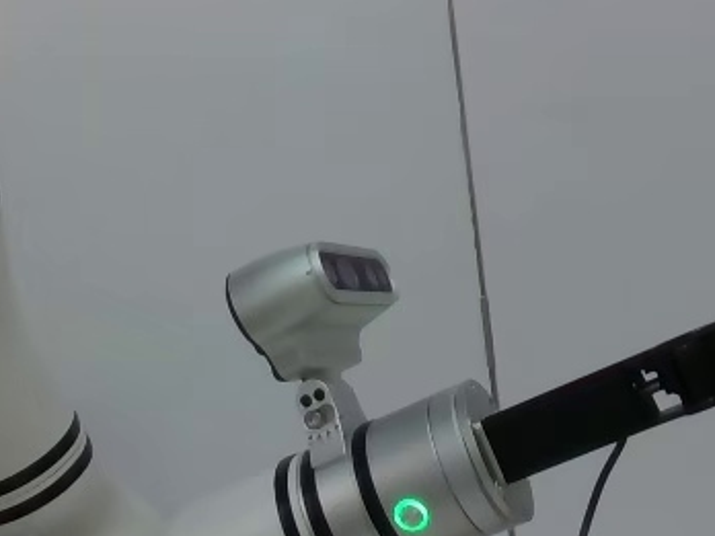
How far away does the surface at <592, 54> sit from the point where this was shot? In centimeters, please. 79.7
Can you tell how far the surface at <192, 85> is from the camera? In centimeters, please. 79.8
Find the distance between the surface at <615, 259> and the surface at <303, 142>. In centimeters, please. 21.3
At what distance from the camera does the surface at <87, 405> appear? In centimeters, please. 80.8
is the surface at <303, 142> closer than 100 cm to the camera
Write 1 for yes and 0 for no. 1
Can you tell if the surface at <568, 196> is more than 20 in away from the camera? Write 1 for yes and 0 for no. 1
